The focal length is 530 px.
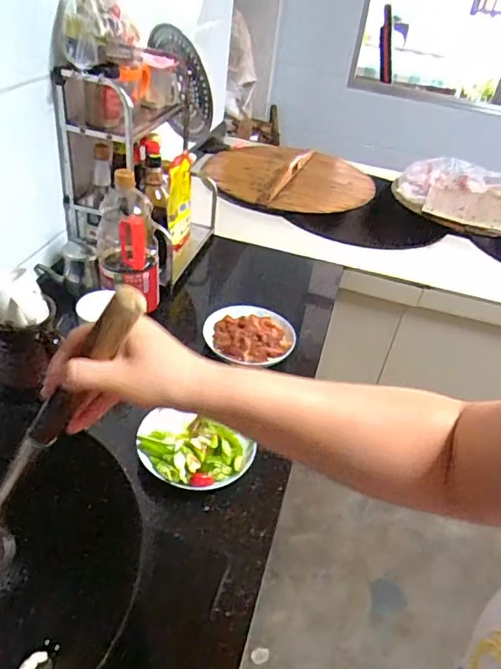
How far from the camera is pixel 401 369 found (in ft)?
4.942

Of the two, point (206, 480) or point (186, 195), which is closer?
point (206, 480)

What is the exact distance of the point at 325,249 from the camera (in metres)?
1.450

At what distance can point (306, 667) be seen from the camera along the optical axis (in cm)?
132.6

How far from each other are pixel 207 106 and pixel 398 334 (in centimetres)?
76.3

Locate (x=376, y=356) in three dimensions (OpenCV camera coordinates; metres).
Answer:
(0.355, 0.062, 1.491)

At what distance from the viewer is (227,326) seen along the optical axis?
1039mm

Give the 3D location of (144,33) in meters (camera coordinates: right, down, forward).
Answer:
(-0.465, -1.318, 2.309)

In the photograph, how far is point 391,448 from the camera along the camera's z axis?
16.44 inches

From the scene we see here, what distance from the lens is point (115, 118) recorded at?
3.223 feet

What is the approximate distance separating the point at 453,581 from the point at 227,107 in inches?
84.74

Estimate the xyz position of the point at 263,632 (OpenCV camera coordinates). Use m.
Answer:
(0.034, 0.771, 1.367)

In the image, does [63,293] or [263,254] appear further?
[263,254]

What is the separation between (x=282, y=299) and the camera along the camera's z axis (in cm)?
148.0

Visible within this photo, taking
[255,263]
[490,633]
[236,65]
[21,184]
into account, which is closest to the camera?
[490,633]

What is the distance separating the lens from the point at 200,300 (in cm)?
155.5

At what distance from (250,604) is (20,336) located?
50.4cm

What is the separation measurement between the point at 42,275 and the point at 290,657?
1.106 metres

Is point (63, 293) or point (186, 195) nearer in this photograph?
point (63, 293)

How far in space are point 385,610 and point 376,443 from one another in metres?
1.343

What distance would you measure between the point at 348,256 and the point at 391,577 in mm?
921

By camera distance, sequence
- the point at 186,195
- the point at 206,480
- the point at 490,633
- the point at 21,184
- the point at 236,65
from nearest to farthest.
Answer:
1. the point at 490,633
2. the point at 206,480
3. the point at 21,184
4. the point at 186,195
5. the point at 236,65

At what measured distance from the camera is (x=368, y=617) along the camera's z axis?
1.455m
